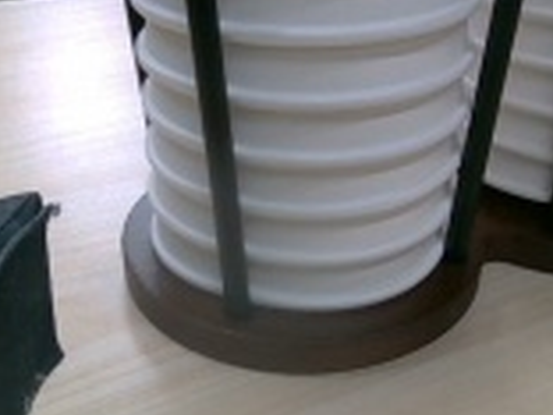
(1) How far from the camera would you say point column 122, row 189 is in m? Leave out the unit.
Solution: 0.276
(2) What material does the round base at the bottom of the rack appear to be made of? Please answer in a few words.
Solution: Dark brown wood, or a wood-like material
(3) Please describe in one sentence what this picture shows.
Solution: The picture shows white, ribbed, cylindrical stacks held by dark upright bars on a dark brown base, which rests on a light wood-grain surface, with part of a dark object visible at the left edge.
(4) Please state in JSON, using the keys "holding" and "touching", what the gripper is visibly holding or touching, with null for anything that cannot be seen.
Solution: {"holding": null, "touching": null}
